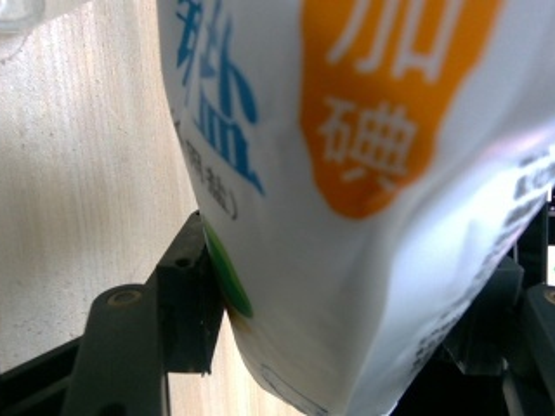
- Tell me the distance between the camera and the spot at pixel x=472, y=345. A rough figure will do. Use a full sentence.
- The spot at pixel x=472, y=345 lies at roughly 3 inches from the camera.
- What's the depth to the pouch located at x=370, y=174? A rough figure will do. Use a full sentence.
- Relative to the camera, the pouch located at x=370, y=174 sits at a depth of 2 inches.
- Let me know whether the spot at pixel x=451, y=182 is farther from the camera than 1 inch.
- Yes.
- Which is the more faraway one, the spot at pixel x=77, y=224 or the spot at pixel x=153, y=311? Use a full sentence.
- Comparing the spot at pixel x=77, y=224 with the spot at pixel x=153, y=311, the object at greater depth is the spot at pixel x=77, y=224.
